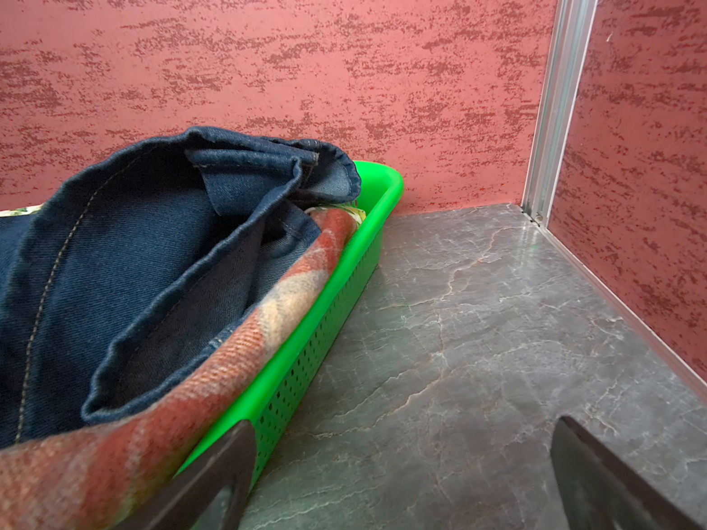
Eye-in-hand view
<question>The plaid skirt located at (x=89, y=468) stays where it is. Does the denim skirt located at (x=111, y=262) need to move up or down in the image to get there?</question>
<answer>down</answer>
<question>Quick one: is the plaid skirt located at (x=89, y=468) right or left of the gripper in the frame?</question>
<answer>left</answer>
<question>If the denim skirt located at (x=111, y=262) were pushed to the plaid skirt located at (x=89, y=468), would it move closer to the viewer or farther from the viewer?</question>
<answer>closer</answer>
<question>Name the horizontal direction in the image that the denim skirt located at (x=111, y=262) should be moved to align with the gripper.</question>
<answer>right</answer>
